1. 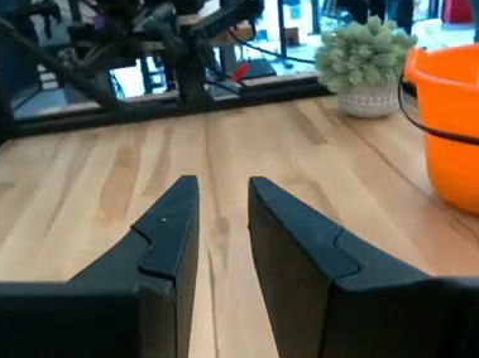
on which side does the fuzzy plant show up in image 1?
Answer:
right
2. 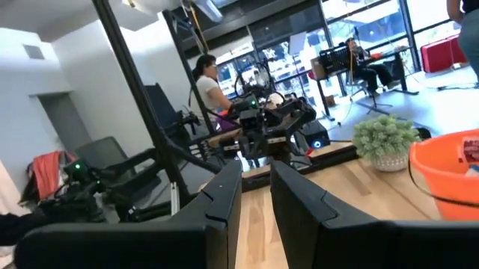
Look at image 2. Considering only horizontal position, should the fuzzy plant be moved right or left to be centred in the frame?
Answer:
left
